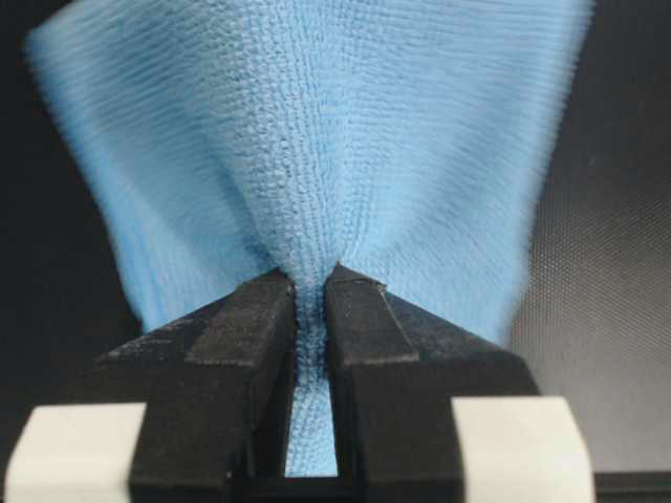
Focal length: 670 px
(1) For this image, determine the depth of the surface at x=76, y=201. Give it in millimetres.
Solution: Roughly 189mm.
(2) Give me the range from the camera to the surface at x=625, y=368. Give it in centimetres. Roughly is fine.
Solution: Its depth is about 21cm.
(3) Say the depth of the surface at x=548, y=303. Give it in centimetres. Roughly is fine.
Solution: 20cm.
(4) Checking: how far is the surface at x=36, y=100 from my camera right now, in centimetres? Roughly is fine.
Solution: I'd estimate 18cm.
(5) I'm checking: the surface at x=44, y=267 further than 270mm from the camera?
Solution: No.
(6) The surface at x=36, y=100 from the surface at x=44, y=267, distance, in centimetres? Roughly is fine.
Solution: They're about 5cm apart.
